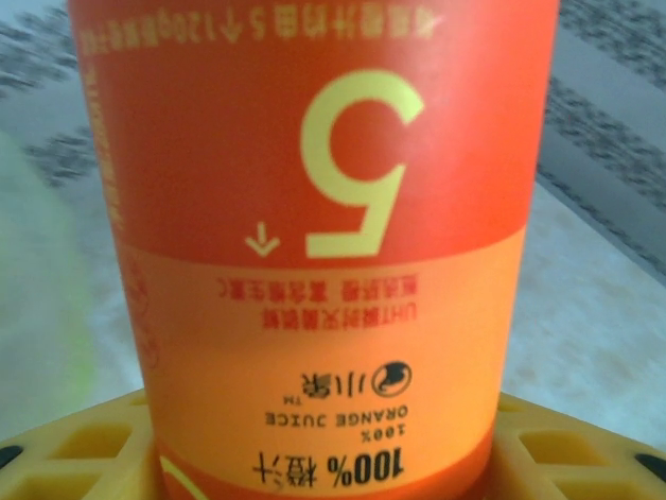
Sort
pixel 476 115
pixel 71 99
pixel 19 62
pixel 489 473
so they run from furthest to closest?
pixel 71 99
pixel 19 62
pixel 489 473
pixel 476 115

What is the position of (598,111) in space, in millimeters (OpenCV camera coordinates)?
(397, -206, 627)

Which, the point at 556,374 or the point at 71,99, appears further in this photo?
the point at 556,374

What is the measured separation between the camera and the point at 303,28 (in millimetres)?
36

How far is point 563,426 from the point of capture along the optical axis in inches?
2.80

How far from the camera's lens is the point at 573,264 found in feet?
1.97

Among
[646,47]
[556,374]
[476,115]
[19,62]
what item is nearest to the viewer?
[476,115]

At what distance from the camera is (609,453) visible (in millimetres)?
64

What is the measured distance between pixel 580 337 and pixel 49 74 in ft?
2.26

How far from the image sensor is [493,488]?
0.06m

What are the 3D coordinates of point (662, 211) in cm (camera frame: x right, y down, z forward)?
(48.8, -5.7, 62.3)

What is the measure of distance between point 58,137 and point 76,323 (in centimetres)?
21.5

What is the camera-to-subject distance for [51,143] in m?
0.47

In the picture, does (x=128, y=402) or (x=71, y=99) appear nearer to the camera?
(x=128, y=402)

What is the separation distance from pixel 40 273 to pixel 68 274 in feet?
0.11

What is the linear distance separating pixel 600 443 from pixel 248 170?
0.226 feet

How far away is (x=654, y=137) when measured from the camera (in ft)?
1.92

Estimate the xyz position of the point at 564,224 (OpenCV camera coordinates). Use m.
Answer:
(0.352, -0.039, 0.637)

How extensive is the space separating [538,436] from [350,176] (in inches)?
2.36

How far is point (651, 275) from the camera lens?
2.140ft

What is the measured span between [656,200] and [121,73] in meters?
0.77

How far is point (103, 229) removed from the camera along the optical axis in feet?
1.75
